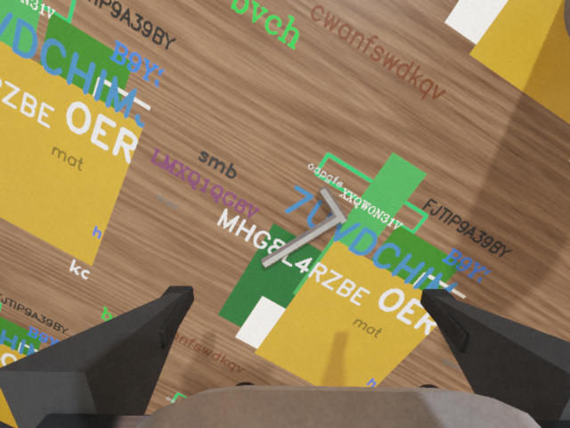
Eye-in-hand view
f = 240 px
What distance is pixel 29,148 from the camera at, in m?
0.19 m
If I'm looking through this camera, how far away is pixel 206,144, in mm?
175 mm
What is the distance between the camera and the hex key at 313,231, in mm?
179 mm
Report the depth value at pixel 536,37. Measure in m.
0.14 m
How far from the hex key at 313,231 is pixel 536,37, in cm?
17 cm
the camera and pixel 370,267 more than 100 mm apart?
Yes
